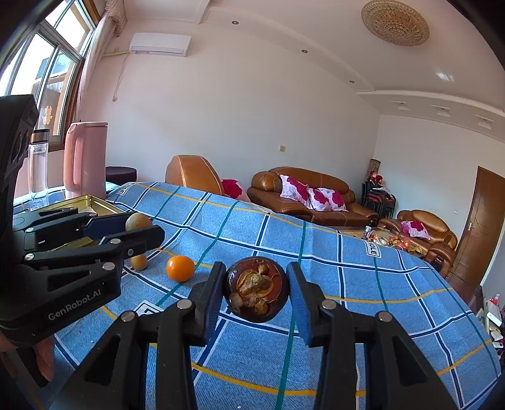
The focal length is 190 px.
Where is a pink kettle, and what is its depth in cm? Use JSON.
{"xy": [90, 180], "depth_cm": 36.3}
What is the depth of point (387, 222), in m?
2.647
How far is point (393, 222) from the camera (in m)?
2.612
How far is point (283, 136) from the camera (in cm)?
279.4
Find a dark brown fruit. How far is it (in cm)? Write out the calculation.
Pixel: (256, 288)
Opposite edges: (225, 284), (288, 294)
Apparent span = √((288 - 225)² + (294 - 284)²) = 64 px
Actual span ≈ 3.5 cm
Distance = focal length × actual span / apparent span = 190 × 3.5 / 64 = 10.4 cm
